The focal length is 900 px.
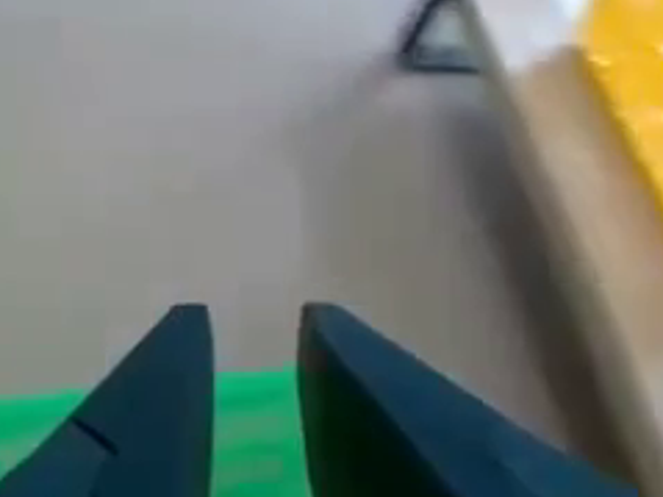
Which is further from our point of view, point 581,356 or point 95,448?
point 581,356

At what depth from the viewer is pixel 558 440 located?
0.945 feet

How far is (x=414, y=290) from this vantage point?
29.3cm

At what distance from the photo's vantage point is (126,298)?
0.254 meters

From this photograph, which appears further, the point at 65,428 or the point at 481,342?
the point at 481,342

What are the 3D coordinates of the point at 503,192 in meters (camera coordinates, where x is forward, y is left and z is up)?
(0.325, -0.058, 0.020)

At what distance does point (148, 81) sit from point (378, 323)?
10.8 centimetres

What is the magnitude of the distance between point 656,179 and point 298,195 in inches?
4.11

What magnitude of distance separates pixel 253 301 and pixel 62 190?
6.6cm

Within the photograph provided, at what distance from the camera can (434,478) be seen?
6.9 centimetres

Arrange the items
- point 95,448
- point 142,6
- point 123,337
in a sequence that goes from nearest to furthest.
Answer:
point 95,448
point 123,337
point 142,6

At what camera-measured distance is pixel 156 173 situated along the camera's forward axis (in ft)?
0.908

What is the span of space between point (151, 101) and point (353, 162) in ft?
0.232

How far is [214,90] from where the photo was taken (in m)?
0.300

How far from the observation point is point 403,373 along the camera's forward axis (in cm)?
8.7

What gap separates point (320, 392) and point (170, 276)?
17.5 cm

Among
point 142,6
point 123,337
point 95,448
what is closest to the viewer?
point 95,448

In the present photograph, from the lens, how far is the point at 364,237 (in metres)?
0.295

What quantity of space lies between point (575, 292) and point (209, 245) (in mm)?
105

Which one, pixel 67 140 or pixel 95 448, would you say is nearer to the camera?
pixel 95 448

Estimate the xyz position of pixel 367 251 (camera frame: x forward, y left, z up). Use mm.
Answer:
(293, -10, -1)

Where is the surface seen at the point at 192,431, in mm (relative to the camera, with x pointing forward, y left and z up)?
(73, 11, -15)

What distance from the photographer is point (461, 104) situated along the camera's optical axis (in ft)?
1.108
